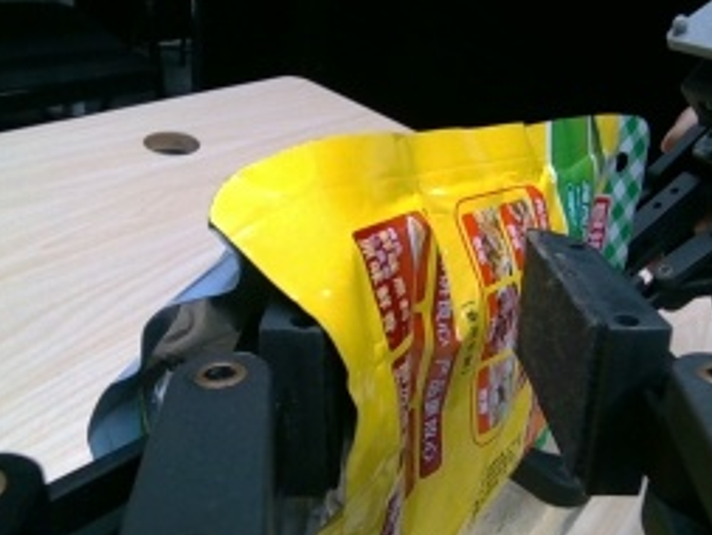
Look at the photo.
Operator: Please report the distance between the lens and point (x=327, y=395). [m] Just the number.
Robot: 0.085
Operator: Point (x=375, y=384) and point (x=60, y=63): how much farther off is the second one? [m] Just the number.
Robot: 1.141
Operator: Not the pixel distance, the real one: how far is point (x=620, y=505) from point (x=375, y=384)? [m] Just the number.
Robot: 0.291
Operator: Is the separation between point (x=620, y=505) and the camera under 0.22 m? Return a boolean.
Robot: false
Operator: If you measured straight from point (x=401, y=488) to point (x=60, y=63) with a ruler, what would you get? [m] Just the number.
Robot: 1.339
